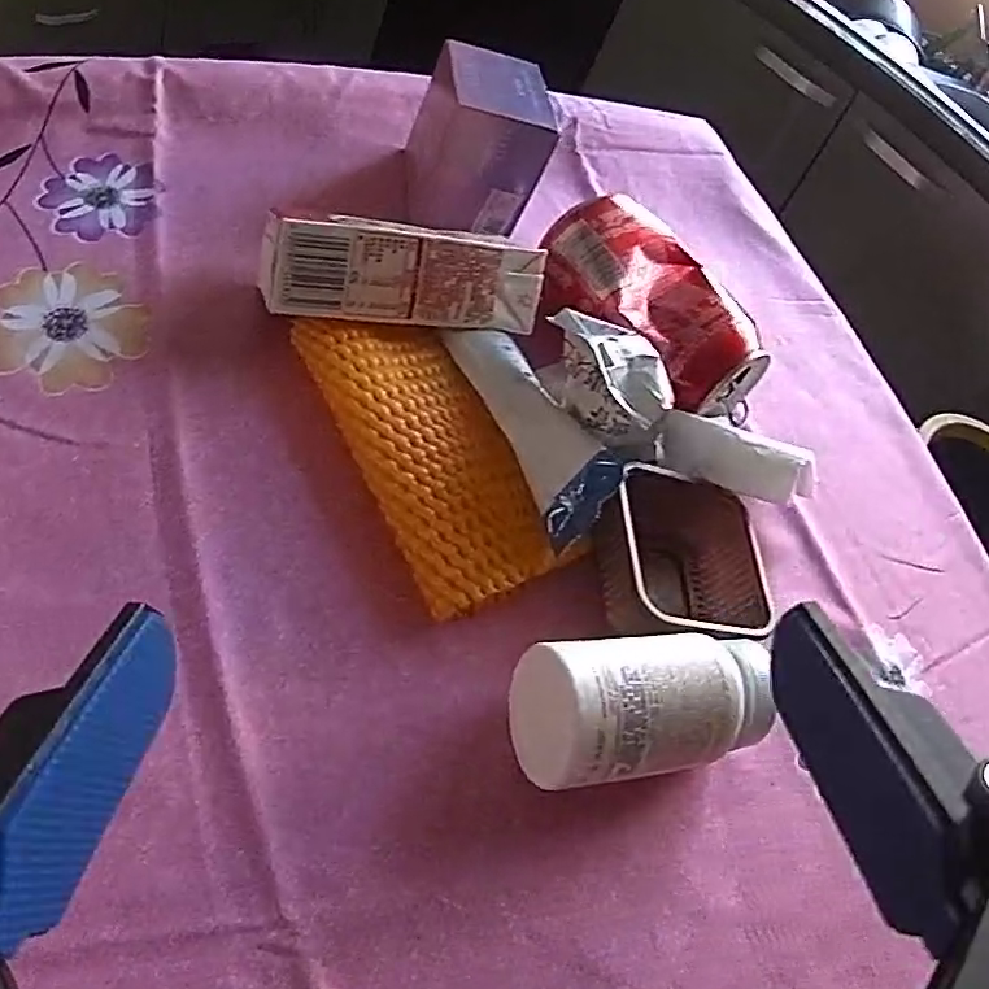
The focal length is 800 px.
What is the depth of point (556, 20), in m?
1.18
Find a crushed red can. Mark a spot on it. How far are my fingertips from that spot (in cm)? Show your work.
Where the fingertips would meet: pixel (468, 609), depth ~ 13.1 cm
Crushed red can: pixel (618, 266), depth ~ 34.5 cm
Forward = object depth - fingertip depth = 34.5 - 13.1 = 21.4 cm
Right of the fingertips ~ 6.6 cm
Down from the fingertips ~ -9.4 cm
Total distance = sqrt(forward**2 + right**2 + down**2) = sqrt(21.4**2 + 6.6**2 + (-9.4)**2) = 24.3 cm
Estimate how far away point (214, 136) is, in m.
0.39
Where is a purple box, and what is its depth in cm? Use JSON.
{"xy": [480, 138], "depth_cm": 36.5}
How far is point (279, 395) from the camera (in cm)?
30.8
